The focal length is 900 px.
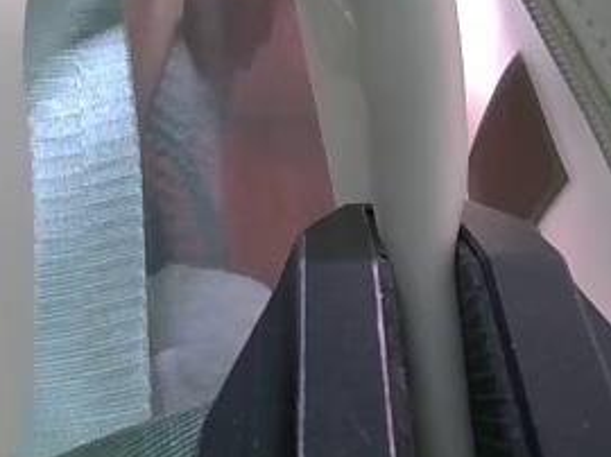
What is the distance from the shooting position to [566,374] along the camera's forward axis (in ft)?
0.213

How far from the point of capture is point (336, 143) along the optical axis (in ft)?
0.302

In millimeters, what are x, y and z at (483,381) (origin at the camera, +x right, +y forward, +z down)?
(14, 69, 12)

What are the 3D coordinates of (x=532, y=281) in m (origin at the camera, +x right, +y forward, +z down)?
(0.018, 0.073, 0.004)

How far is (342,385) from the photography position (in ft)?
0.211

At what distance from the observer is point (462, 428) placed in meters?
0.070

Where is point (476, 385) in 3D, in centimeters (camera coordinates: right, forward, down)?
(1.3, 7.0, 1.2)

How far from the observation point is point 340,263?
2.96 inches

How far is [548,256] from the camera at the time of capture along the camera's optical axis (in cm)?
7.5

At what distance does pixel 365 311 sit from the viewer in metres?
0.071

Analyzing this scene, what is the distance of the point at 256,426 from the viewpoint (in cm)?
6.4

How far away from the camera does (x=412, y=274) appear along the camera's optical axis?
0.079 meters
